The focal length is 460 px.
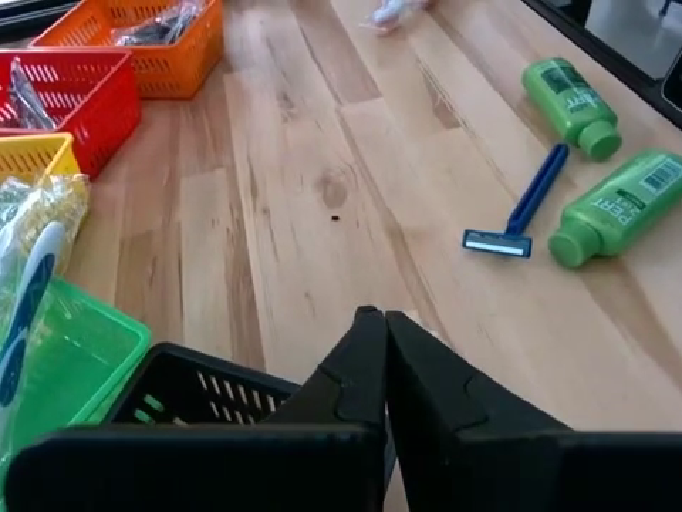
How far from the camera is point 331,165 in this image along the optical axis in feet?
1.170

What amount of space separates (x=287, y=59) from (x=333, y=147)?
0.162 meters

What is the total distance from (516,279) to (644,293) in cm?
6.8

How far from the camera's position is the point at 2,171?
341 millimetres

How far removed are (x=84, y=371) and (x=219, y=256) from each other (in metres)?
0.105

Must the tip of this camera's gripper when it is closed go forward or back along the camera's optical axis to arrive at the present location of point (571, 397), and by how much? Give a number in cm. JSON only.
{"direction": "forward", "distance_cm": 11.4}

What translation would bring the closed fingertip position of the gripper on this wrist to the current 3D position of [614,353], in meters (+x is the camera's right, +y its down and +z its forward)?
(0.131, 0.030, 0.126)

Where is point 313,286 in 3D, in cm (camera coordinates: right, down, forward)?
(-1.7, 1.9, 28.5)

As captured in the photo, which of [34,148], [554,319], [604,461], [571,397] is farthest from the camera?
[34,148]

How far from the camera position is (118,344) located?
0.745 ft

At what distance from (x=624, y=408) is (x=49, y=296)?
283 millimetres

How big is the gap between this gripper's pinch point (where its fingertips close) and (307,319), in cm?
16.4

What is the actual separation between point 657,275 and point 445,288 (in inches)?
4.72

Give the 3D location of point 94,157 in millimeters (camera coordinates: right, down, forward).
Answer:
(-201, -80, 373)

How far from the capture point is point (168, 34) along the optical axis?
44.5 centimetres

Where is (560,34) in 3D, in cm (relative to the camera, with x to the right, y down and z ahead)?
(21.3, -21.4, 44.5)

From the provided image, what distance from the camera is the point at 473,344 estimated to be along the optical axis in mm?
247

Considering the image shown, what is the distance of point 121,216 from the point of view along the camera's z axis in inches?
13.65

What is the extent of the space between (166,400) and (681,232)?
12.02 inches

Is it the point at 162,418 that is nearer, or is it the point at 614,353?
the point at 162,418

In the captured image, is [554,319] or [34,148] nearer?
[554,319]

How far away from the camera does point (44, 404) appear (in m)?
0.249

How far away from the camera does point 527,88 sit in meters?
0.369

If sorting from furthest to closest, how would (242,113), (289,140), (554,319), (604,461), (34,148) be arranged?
(242,113)
(289,140)
(34,148)
(554,319)
(604,461)

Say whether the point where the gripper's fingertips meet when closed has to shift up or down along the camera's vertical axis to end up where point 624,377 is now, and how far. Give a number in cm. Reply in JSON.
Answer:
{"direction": "down", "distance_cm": 4.0}

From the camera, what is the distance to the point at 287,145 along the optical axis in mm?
379

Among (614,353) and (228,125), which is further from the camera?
(228,125)
